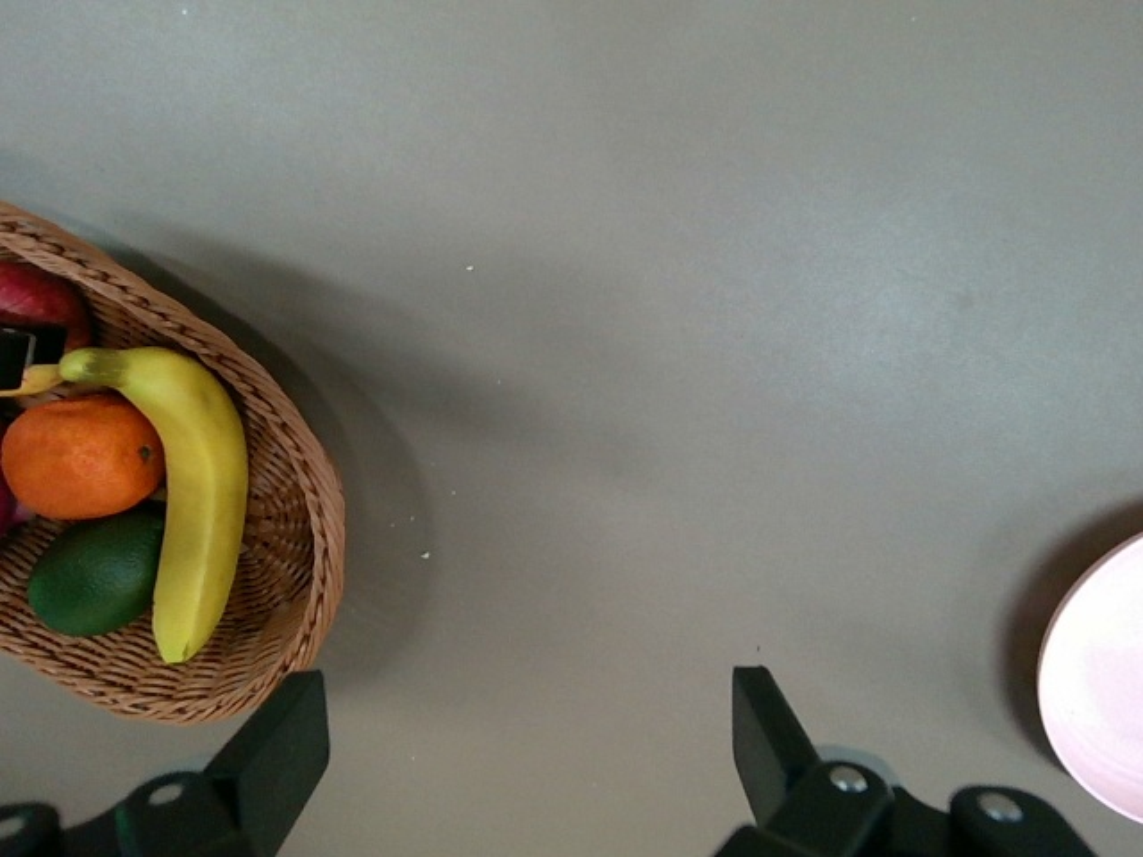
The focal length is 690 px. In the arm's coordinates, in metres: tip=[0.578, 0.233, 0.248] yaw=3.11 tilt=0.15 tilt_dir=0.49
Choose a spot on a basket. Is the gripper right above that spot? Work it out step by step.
Basket: at (295, 538)
Spot straight below the gripper: (610, 450)
Offset right in the image ≈ -0.193 m
Offset up in the image ≈ -0.055 m
Image right, in the arm's axes = (cos(yaw), sin(yaw)) = (cos(3.11), sin(3.11)) = (-1.000, 0.032)
Image up, in the arm's axes = (-sin(yaw), cos(yaw)) = (-0.032, -1.000)
Move = offset right * image right + offset up * image up = -0.193 * (-1.000, 0.032) + (-0.055) * (-0.032, -1.000) = (0.195, 0.049) m
Goal = tip + move = (0.578, 0.233) + (0.195, 0.049) = (0.773, 0.282) m
Length of the move = sqrt(0.195^2 + 0.049^2) = 0.201 m
Lined up (within 0.02 m)? 0.201 >= 0.02, so no
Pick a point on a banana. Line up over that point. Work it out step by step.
Banana: at (199, 484)
Spot straight below the gripper: (610, 450)
Offset right in the image ≈ -0.227 m
Offset up in the image ≈ -0.011 m
Image right, in the arm's axes = (cos(yaw), sin(yaw)) = (cos(3.11), sin(3.11)) = (-1.000, 0.032)
Image up, in the arm's axes = (-sin(yaw), cos(yaw)) = (-0.032, -1.000)
Move = offset right * image right + offset up * image up = -0.227 * (-1.000, 0.032) + (-0.011) * (-0.032, -1.000) = (0.227, 0.004) m
Goal = tip + move = (0.578, 0.233) + (0.227, 0.004) = (0.805, 0.237) m
Length of the move = sqrt(0.227^2 + 0.004^2) = 0.227 m
Lined up before the move (within 0.02 m)? 0.227 >= 0.02, so no
